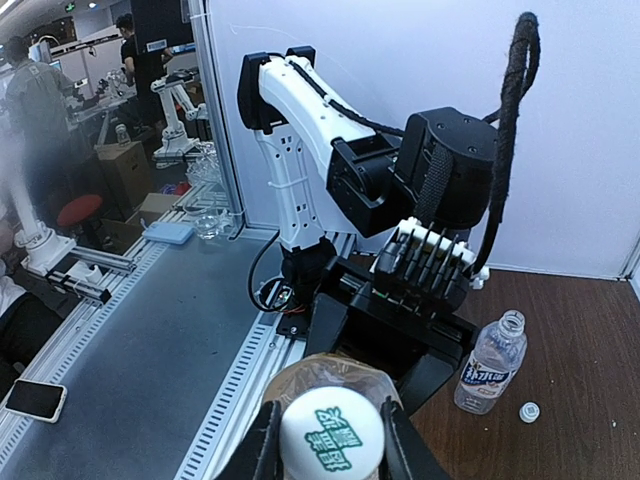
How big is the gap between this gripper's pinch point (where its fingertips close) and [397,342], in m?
0.095

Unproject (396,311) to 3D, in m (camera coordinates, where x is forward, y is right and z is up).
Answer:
(0.180, 0.039, -0.040)

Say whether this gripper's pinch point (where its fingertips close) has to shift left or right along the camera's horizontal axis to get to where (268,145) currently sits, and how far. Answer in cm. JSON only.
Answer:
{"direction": "left", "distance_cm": 8.0}

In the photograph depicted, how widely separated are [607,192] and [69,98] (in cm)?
343.9

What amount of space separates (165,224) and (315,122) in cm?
71.2

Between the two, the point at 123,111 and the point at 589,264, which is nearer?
the point at 589,264

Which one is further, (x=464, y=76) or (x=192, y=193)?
(x=192, y=193)

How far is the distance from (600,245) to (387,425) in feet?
2.709

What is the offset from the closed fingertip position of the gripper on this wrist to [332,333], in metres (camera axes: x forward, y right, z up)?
(0.082, 0.002, 0.005)

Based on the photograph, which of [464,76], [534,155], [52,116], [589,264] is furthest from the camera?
[52,116]

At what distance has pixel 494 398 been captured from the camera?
388 mm

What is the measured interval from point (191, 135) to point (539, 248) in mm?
1283

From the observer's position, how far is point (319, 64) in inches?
22.51

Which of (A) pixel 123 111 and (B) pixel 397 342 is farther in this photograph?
(A) pixel 123 111

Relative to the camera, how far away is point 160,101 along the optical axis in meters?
1.166

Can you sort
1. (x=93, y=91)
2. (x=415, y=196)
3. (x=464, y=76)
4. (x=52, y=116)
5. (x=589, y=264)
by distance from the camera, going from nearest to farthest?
(x=415, y=196) < (x=464, y=76) < (x=589, y=264) < (x=52, y=116) < (x=93, y=91)

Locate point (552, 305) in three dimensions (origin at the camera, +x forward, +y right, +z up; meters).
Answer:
(0.567, 0.456, -0.135)

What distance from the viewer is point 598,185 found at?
544 millimetres

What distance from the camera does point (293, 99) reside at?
339 millimetres

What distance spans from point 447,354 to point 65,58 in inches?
143.47

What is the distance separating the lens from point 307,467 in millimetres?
74

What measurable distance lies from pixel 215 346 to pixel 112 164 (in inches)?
97.83

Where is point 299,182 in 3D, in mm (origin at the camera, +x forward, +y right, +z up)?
(487, -37, 80)

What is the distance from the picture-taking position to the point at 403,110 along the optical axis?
0.584m

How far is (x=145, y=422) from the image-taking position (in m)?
0.438

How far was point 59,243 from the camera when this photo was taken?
2.539ft

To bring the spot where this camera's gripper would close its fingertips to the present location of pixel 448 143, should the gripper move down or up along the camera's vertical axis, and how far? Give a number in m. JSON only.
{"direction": "up", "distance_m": 0.109}
